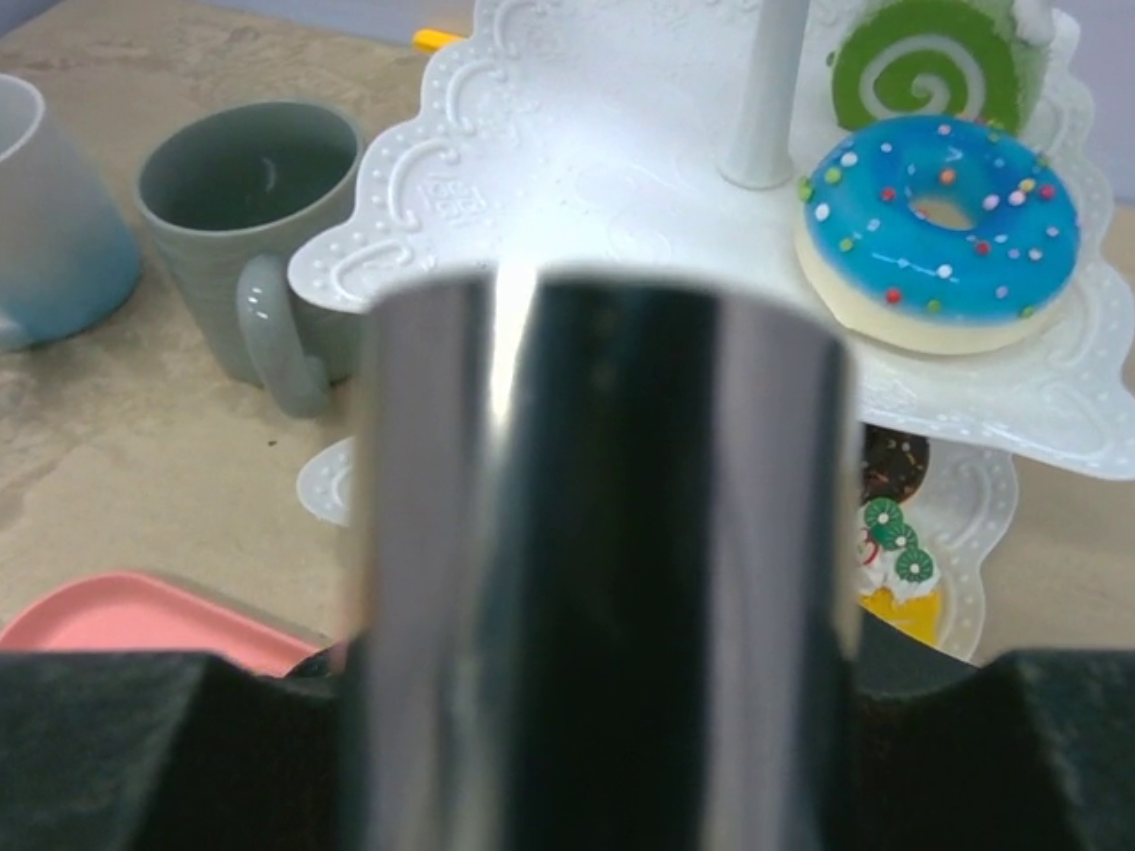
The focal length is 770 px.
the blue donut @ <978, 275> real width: 6.2 cm.
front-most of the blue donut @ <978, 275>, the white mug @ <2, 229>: The blue donut.
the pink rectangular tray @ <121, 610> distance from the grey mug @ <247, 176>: 19.2 cm.
